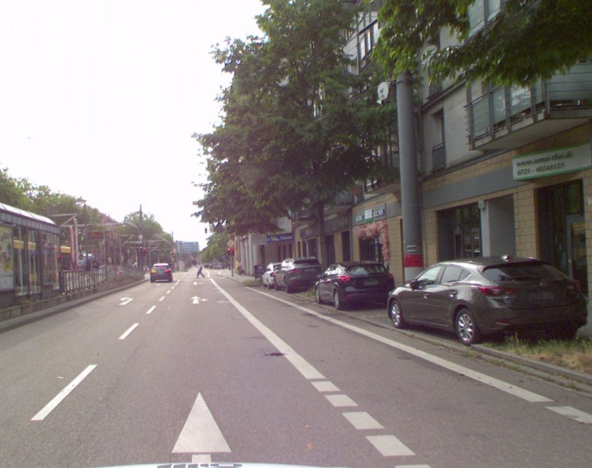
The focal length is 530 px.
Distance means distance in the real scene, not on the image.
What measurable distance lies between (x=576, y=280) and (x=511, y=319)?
1292 mm

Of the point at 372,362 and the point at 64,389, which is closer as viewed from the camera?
the point at 64,389

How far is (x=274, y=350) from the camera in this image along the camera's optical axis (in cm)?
911

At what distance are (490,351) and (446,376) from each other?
184 centimetres

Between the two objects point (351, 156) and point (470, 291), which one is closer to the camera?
point (470, 291)

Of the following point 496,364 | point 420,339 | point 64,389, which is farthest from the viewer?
point 420,339

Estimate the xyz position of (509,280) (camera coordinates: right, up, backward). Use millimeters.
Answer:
(3186, -738, -9067)

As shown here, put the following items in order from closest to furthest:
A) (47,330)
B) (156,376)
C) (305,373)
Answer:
(156,376) < (305,373) < (47,330)

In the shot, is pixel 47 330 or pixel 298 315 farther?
pixel 298 315

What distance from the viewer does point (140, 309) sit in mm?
17534

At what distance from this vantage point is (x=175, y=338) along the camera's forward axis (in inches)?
415

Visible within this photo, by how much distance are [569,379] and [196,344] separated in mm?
5760

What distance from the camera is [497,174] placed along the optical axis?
1744cm

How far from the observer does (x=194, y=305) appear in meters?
19.4

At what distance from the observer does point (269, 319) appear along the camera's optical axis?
569 inches

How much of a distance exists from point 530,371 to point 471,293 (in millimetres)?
2044

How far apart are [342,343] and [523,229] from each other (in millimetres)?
8590

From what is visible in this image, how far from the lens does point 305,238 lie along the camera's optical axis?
4478cm

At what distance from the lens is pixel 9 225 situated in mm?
13983

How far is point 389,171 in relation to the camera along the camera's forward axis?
21.3m

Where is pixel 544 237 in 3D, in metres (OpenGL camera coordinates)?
(6.37, -0.15, -15.80)

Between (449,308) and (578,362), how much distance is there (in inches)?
113

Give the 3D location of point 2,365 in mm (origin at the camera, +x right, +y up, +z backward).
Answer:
(-4463, -1964, -7295)
